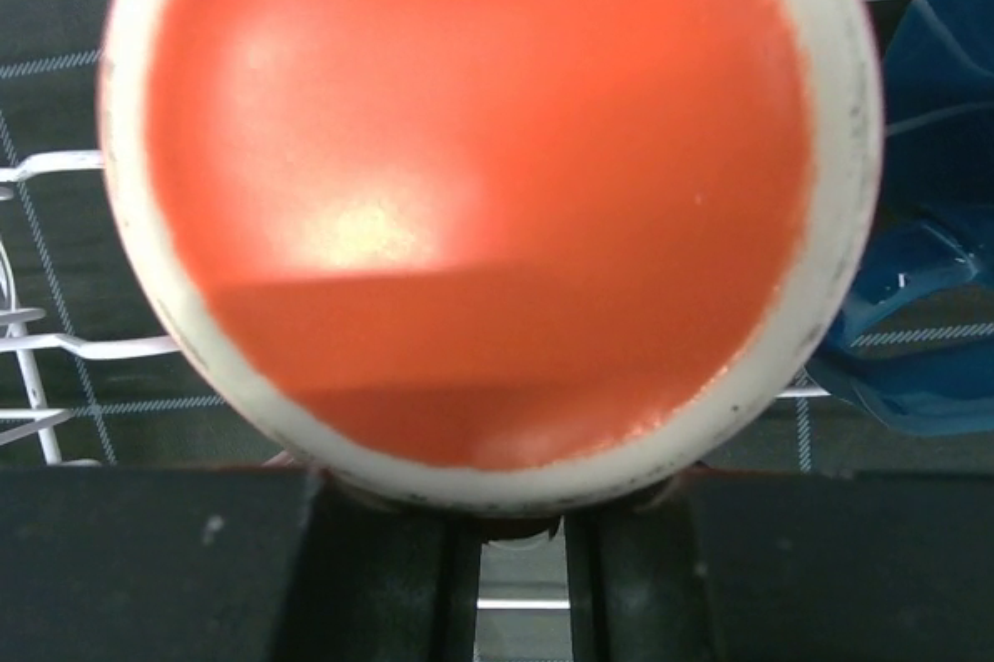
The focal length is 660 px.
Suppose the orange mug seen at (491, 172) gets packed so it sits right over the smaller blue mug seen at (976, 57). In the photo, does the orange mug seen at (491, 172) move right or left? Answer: right
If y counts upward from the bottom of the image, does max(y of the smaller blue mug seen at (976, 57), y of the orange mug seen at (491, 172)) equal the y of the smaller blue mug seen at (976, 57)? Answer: yes
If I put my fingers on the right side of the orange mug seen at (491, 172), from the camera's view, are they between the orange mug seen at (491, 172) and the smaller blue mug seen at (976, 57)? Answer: yes
